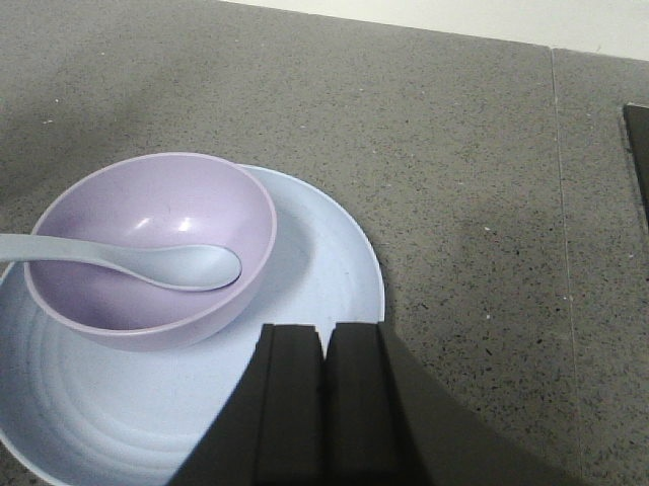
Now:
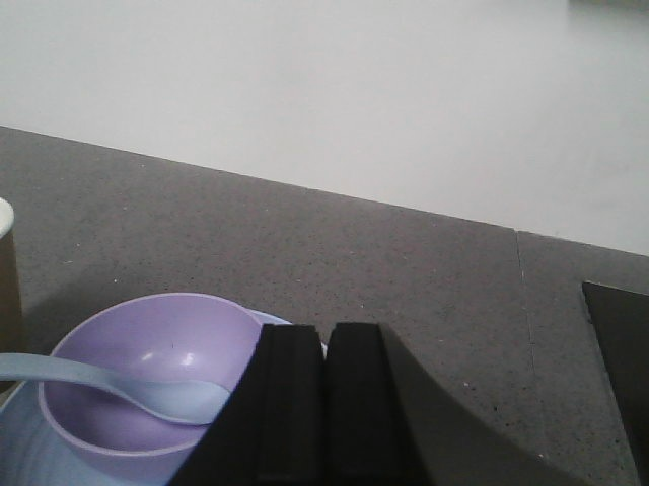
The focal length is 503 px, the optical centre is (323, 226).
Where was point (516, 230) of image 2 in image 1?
[551, 48]
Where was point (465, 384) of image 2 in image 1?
[487, 228]
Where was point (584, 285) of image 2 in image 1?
[626, 108]
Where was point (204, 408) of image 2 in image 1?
[210, 273]
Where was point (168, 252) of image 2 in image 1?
[157, 103]
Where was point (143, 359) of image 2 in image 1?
[138, 226]
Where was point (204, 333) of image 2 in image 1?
[201, 195]
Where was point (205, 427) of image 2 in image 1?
[213, 291]
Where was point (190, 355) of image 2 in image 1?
[189, 219]
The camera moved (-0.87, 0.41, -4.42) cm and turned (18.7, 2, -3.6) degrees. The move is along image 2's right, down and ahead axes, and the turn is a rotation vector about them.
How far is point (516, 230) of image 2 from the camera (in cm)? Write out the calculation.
In image 1: (551, 48)
Lens distortion: small
With the camera's turn undone = (551, 48) rotated by (-18.7, -2, 3.6) degrees = (524, 233)
Parallax in x = 524 - 516 = 8 px, too small to triangulate
Depth by eye: about 63.6 cm
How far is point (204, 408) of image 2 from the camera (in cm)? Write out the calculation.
In image 1: (210, 273)
Lens distortion: small
With the camera's turn undone = (210, 273) rotated by (-18.7, -2, 3.6) degrees = (172, 443)
Parallax in y = 443 - 408 = 35 px
Pixels from centre = 443 - 226 = 217 px
Depth = (focal length * move down - pixels from centre * move ahead) / parallax = (503 * 0.41 - 217 * (-4.42)) / 35 = (206.23 - (-959.14)) / 35 = 1165.37 / 35 = 33.3 cm
